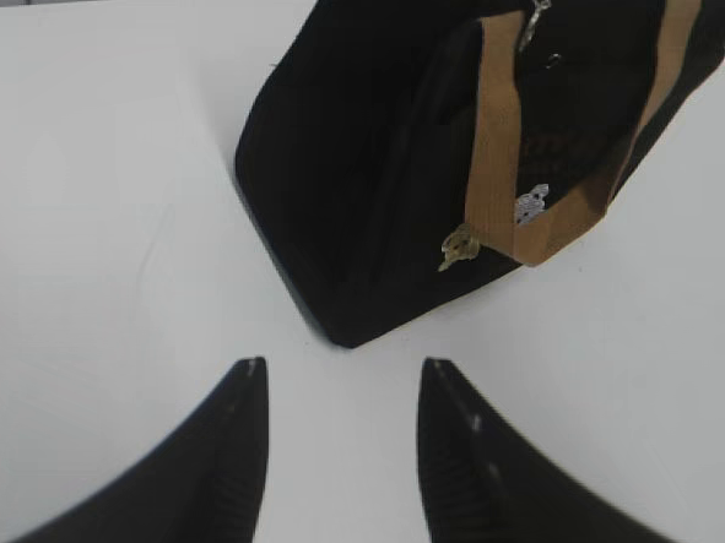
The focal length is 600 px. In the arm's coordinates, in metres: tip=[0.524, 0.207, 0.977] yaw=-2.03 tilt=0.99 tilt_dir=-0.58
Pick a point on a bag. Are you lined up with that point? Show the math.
Bag: at (357, 177)
Going straight down, the gripper lands: below the picture
Error right in the picture ≈ 0.034 m
Error up in the picture ≈ 0.179 m
Picture right, in the arm's axes = (cos(yaw), sin(yaw)) = (cos(-2.03), sin(-2.03)) = (-0.443, -0.896)
Picture up, in the arm's axes = (-sin(yaw), cos(yaw)) = (0.896, -0.443)
Move = error right × picture right + error up × picture up = 0.034 × (-0.443, -0.896) + 0.179 × (0.896, -0.443) = (0.145, -0.110) m
Target = tip + move = (0.524, 0.207) + (0.145, -0.110) = (0.669, 0.097) m
Distance to move = √(0.145² + (-0.110)²) = 0.182 m
Lined up (within 0.02 m)? 0.182 ≥ 0.02, so no
